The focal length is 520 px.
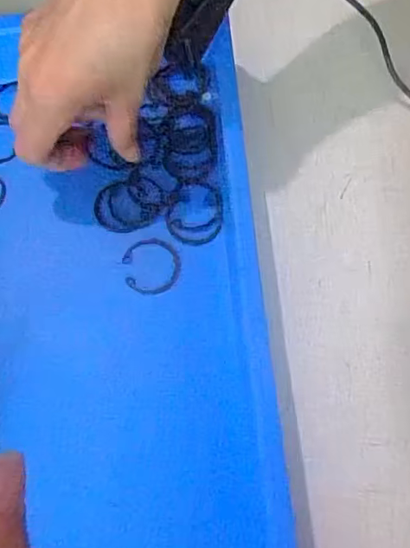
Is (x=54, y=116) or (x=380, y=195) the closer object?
(x=54, y=116)

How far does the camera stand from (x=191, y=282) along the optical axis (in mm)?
321

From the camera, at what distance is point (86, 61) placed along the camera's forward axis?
0.262m

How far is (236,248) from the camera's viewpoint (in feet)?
1.070

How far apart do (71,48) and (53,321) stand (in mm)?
152

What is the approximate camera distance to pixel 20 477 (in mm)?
125

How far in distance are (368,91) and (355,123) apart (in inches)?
1.30

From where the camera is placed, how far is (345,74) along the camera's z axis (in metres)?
0.385

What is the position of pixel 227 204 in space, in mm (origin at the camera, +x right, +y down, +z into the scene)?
(14, -45, 335)

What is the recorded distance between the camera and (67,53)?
10.16 inches

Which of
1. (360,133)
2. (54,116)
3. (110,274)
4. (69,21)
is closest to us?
(69,21)

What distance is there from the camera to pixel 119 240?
325 millimetres

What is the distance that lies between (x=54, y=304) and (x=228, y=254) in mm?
111

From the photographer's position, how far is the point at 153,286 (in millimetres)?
318

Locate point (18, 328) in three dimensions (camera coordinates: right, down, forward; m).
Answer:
(-0.111, 0.032, 0.305)

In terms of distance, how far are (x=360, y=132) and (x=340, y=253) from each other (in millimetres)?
96

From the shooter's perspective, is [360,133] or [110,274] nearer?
[110,274]

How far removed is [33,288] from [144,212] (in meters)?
0.084

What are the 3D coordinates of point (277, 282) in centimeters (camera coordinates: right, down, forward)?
(4.5, 0.5, 32.1)

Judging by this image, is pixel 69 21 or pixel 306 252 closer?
pixel 69 21

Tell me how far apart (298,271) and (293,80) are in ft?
0.507

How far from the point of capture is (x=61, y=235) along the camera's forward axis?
32.5 cm

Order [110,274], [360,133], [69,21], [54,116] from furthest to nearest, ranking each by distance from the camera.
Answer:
[360,133]
[110,274]
[54,116]
[69,21]
